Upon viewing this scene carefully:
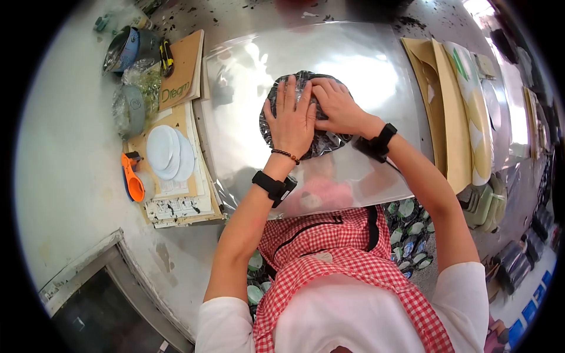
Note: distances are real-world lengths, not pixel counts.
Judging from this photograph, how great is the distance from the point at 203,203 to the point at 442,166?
0.619 meters

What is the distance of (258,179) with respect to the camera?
12.53 inches

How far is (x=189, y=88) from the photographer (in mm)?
329

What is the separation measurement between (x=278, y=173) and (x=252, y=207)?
0.073 metres

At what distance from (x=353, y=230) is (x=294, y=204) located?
0.264 m

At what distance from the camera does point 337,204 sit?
18.86 inches

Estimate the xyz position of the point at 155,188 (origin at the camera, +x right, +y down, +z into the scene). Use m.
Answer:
(-0.413, 0.017, 0.438)

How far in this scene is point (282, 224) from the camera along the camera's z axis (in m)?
0.500

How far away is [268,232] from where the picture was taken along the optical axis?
52.0 cm

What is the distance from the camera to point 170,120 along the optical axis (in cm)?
38.0

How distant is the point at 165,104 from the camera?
358 mm

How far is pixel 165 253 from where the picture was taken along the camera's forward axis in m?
0.512

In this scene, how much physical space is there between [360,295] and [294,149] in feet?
0.843

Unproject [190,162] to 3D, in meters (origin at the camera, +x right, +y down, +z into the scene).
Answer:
(-0.246, -0.048, 0.395)

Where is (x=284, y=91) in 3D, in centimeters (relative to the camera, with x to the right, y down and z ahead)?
(-1.3, -17.5, 31.8)

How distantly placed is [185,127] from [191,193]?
16.9cm

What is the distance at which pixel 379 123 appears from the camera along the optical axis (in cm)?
28.2

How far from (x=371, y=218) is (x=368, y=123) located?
0.787ft
